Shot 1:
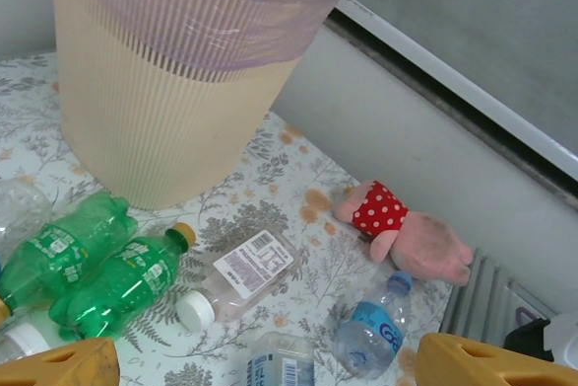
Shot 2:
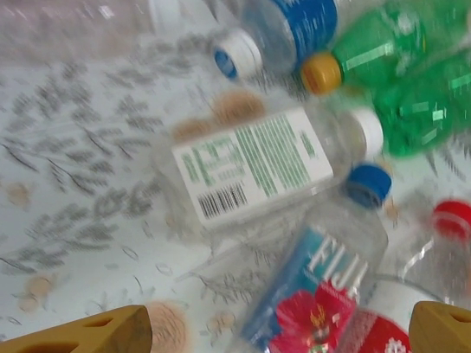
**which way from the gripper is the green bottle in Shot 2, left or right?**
Right

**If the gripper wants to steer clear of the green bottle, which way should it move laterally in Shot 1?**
Right

